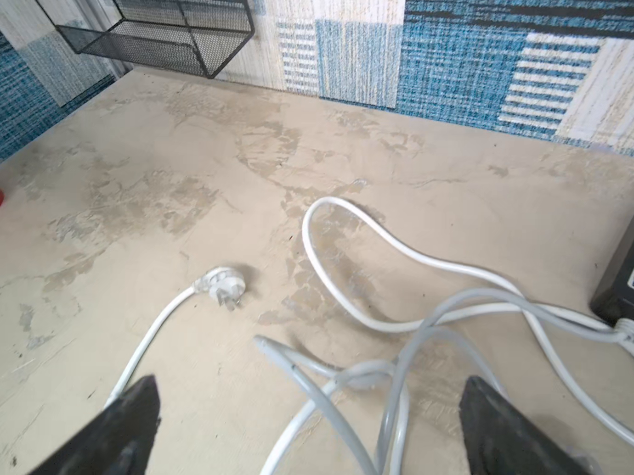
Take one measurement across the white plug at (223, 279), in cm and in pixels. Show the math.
Real size ≈ 3.3 cm
Edge pixels: (213, 298), (231, 267)
Size in pixels = √((231 − 213)² + (298 − 267)²) = 36 px
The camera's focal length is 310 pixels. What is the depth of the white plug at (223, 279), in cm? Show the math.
Depth = focal length × real size ÷ size in pixels = 310 × 3.3 ÷ 36 = 28.4 cm
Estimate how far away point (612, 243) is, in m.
0.300
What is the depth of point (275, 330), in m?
0.295
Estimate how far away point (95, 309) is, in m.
0.336
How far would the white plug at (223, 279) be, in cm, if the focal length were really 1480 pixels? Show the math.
Depth = focal length × real size ÷ size in pixels = 1480 × 3.3 ÷ 36 = 135.7 cm
